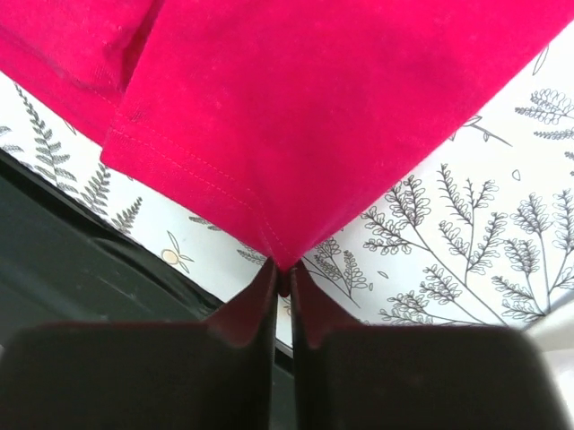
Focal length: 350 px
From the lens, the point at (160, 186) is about 14.6 cm away.
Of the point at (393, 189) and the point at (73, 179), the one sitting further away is the point at (73, 179).
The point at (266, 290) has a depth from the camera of 10.3 cm.
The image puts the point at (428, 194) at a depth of 12.8 cm.
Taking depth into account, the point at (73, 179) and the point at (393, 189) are 14.0 cm apart.
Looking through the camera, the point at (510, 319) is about 14.1 cm away.
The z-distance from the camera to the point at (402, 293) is 14.7 cm.
